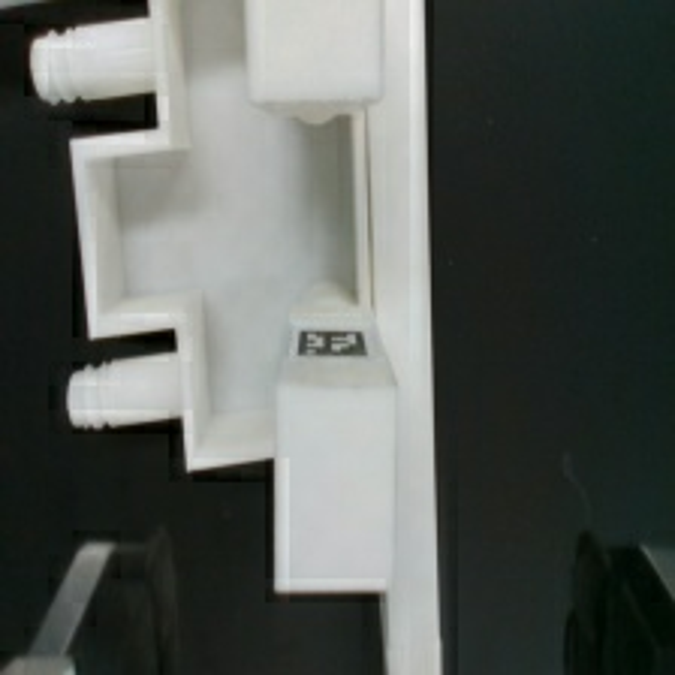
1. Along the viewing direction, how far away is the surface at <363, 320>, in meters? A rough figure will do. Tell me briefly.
The surface at <363, 320> has a depth from the camera of 0.16 m.
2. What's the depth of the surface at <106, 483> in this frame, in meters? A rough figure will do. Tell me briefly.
The distance from the camera to the surface at <106, 483> is 0.21 m.
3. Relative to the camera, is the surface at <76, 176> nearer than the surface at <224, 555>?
yes
